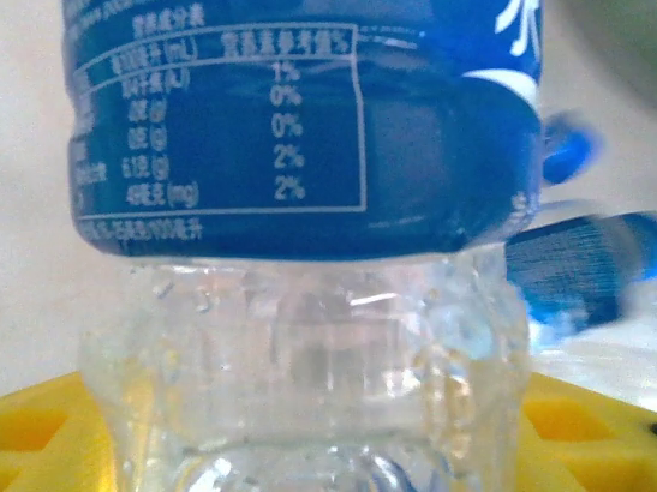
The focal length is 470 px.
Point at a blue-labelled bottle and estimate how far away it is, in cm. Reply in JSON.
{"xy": [575, 264], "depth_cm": 16.8}
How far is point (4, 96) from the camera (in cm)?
18.3
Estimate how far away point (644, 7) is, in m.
0.240
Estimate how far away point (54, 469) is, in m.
0.056
